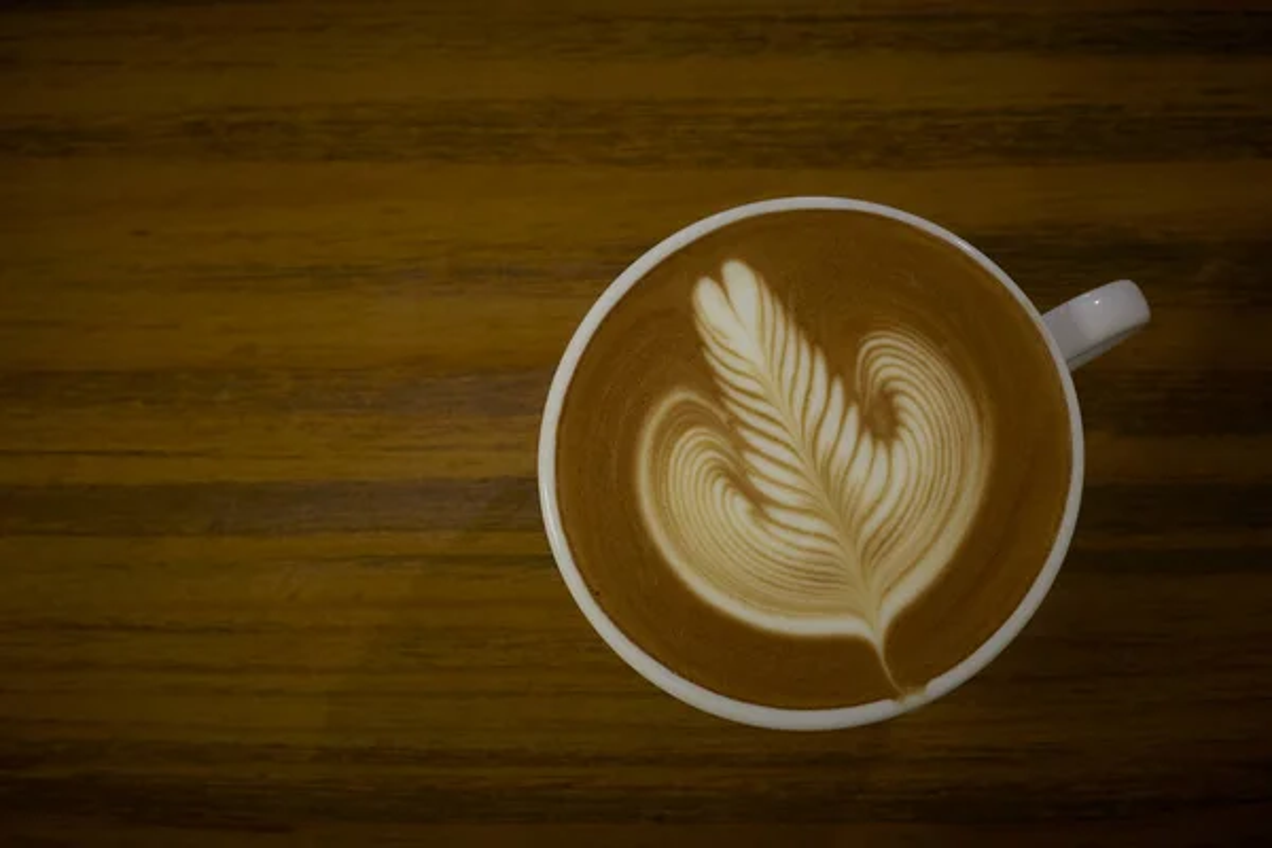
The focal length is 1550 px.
Question: Is the width of the white ceramic cup above 8 inches? Reply YES or NO.
Answer: NO

